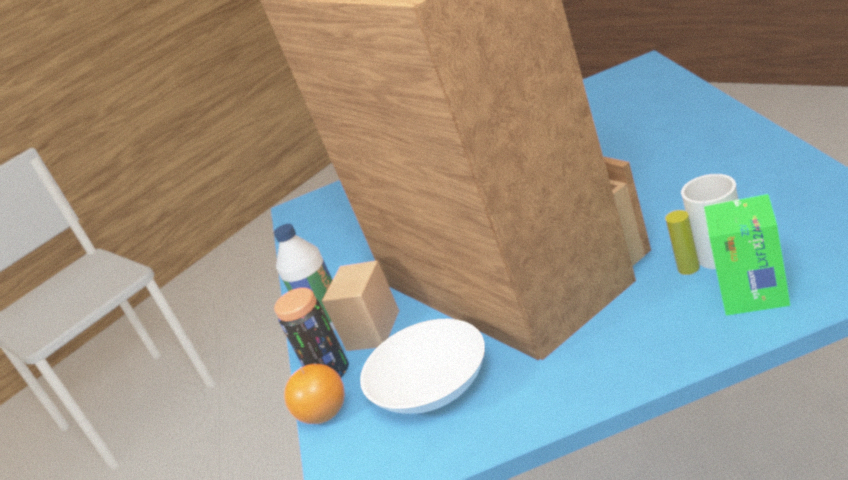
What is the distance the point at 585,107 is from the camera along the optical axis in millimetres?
1074

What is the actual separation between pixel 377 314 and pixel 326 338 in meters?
0.091

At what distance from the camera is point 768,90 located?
3310mm

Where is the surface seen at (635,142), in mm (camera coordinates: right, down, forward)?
(361, -166, 1528)

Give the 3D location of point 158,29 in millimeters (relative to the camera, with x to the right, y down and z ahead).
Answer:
(-1024, -812, 3455)

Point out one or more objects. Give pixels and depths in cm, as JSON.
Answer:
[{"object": "box", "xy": [747, 255], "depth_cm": 103.7}, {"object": "bowl", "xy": [423, 366], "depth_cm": 119.9}]

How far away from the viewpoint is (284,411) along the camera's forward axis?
2666 millimetres

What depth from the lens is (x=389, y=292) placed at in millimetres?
1315

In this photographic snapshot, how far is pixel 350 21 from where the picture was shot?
102.3 centimetres

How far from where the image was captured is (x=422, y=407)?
1.079 m

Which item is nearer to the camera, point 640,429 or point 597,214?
point 597,214

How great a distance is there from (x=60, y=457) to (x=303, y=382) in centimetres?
205.3

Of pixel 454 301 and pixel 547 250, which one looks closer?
pixel 547 250

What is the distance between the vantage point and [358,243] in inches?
61.35

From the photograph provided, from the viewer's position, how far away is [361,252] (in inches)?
60.15

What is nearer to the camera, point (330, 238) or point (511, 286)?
point (511, 286)

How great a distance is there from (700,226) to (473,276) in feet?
0.973

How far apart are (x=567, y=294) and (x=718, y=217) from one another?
0.206 meters
